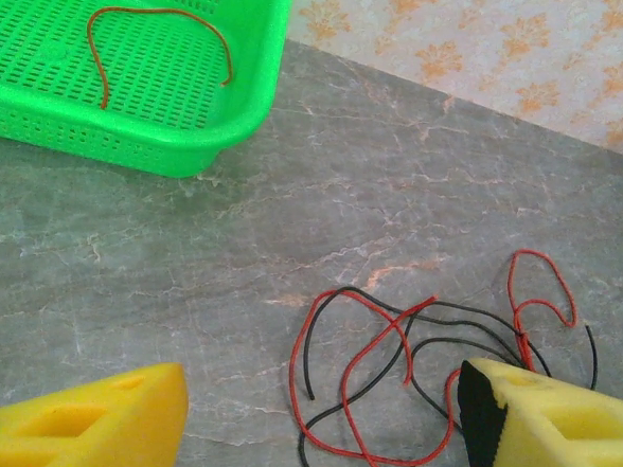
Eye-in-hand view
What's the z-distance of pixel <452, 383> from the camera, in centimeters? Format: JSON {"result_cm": 34.8}
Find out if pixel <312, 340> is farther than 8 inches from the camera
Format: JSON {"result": true}
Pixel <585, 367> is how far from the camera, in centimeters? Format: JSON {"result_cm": 39.7}
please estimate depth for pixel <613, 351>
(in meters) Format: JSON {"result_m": 0.417}
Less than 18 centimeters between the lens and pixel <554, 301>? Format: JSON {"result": false}
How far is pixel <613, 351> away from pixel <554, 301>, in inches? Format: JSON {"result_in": 3.0}
